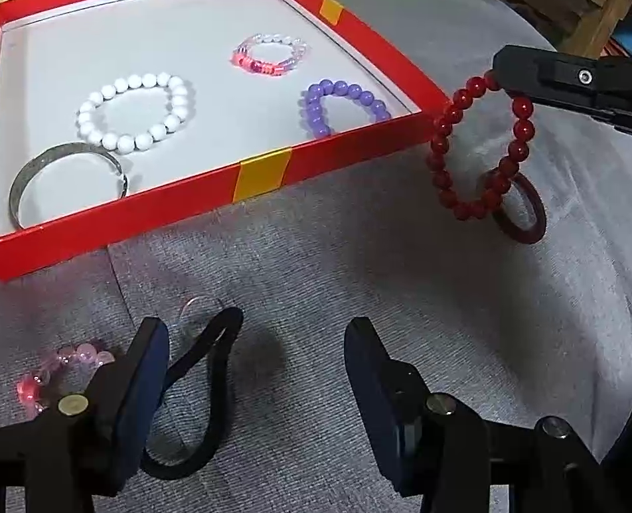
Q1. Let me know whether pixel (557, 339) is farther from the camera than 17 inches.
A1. no

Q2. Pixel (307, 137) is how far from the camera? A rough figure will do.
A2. Pixel (307, 137) sits about 9 inches away.

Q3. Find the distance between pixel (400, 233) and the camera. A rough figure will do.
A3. Pixel (400, 233) sits about 8 inches away.

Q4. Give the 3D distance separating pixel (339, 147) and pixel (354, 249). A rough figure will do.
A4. It's about 2 inches.

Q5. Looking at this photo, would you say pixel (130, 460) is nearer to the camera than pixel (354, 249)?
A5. yes

